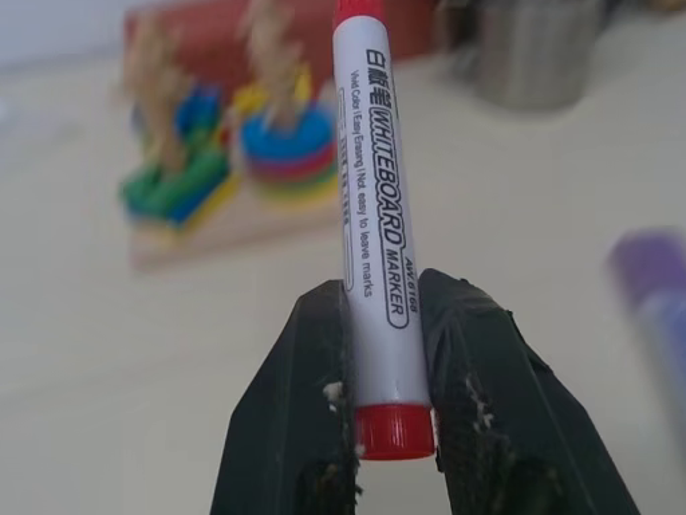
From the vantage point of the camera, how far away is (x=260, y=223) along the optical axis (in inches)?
10.28

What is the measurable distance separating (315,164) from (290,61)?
47mm

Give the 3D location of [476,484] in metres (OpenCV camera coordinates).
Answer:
(0.016, 0.028, 0.066)

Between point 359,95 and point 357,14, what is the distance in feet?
0.079

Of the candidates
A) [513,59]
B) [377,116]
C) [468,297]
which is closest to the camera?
[468,297]

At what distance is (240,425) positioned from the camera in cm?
6.4

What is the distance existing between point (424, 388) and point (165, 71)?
0.759ft

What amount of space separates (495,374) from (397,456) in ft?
0.078

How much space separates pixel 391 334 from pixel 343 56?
0.067m

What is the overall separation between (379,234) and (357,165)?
0.056 feet

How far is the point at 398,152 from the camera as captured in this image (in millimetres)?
110

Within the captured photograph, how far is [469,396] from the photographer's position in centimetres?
6.6

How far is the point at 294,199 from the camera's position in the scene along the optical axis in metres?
0.266

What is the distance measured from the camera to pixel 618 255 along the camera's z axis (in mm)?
215

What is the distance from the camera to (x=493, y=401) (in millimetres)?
63

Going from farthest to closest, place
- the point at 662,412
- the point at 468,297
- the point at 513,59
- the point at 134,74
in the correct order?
1. the point at 513,59
2. the point at 134,74
3. the point at 662,412
4. the point at 468,297

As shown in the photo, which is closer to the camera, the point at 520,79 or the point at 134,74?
the point at 134,74

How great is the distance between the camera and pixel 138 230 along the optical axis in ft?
0.946

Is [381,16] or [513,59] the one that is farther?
[513,59]

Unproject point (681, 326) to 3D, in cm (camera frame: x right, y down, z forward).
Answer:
(11.4, 2.3, 18.0)

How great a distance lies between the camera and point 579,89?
1.144 ft

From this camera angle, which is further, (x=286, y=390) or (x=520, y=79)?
(x=520, y=79)

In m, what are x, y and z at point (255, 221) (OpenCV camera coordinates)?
(-0.043, -0.018, 0.262)
